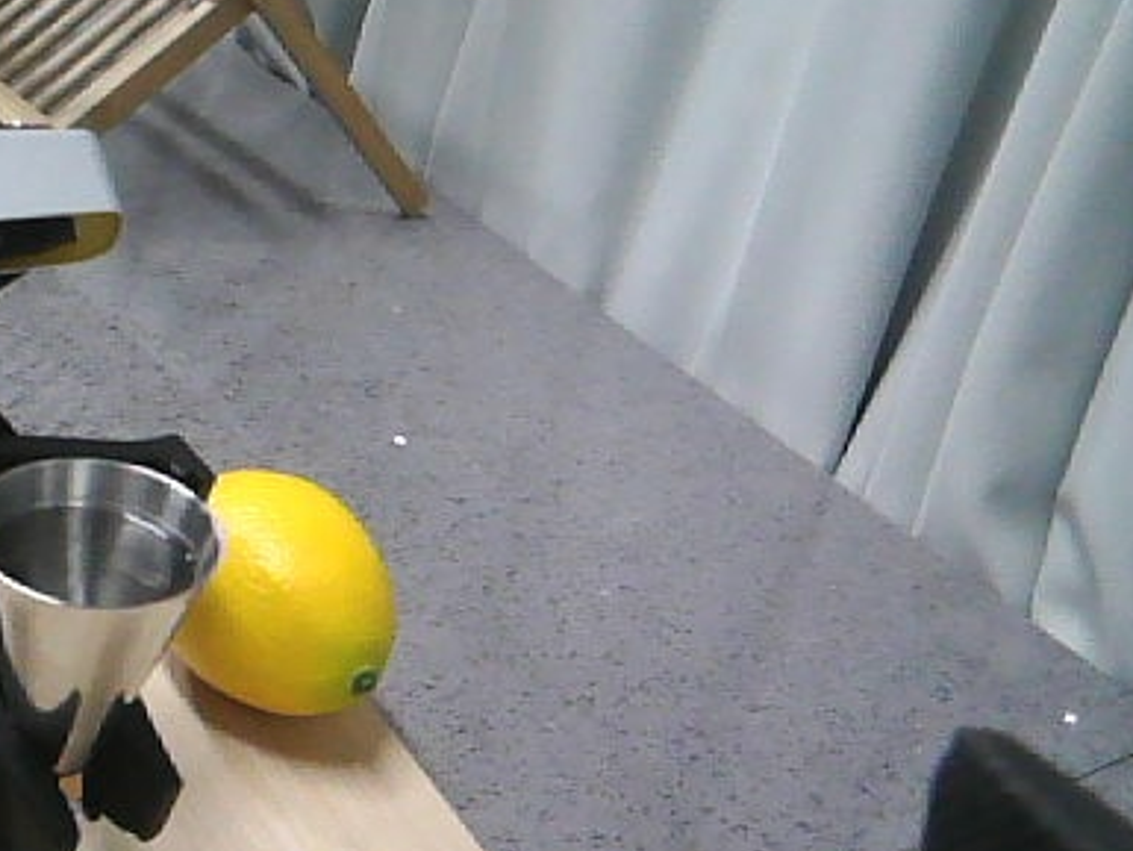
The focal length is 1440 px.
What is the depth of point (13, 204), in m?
0.28
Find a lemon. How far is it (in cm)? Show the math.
Position in the image: (289, 631)
Opposite edges: (267, 707), (322, 487)
Size in the image = √((322 − 267)² + (707 − 487)²) = 227 px
Physical size ≈ 6.7 cm
Distance from the camera = focal length × physical size ÷ size in the image = 1440 × 6.7 ÷ 227 = 42.5 cm
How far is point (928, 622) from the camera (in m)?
0.63
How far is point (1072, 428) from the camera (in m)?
0.64
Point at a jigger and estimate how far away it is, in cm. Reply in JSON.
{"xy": [92, 546], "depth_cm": 28.5}
